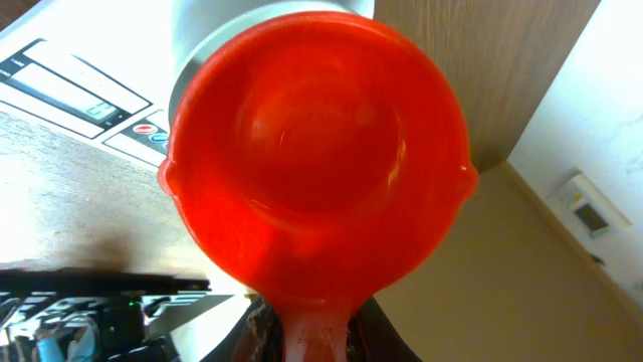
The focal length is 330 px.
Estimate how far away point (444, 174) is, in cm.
7.2
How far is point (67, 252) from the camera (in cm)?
35.7
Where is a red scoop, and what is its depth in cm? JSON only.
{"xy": [317, 176], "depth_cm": 8.8}
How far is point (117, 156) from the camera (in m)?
0.273
